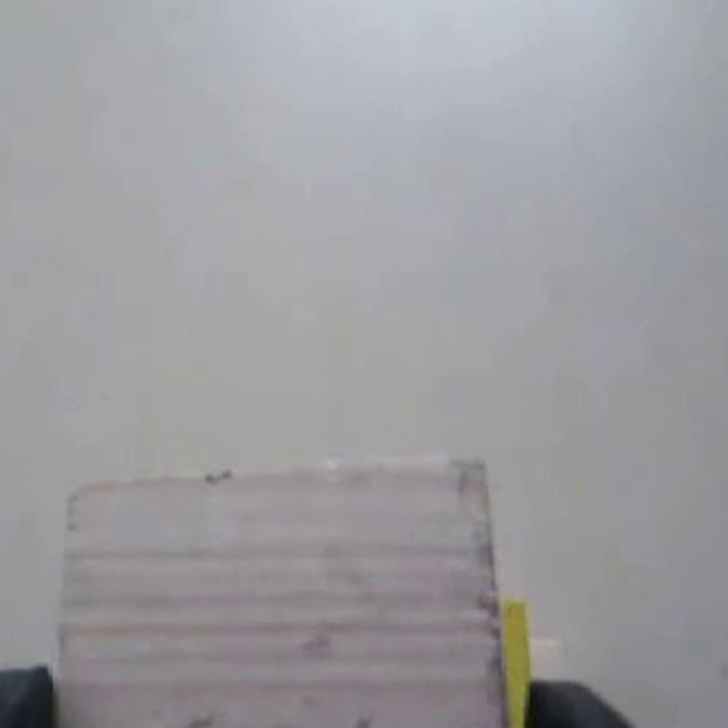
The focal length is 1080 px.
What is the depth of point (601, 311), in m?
0.369
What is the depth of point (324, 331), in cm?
38.7
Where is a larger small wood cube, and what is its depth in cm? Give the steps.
Location: (284, 720)
Opposite edges: (59, 693), (501, 687)
Apparent span = sqrt((501 - 59)^2 + (693 - 687)^2) = 442 px
True span: about 4.7 cm
Distance = focal length * true span / apparent span = 1080 * 4.7 / 442 = 11.5 cm
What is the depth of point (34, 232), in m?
0.431
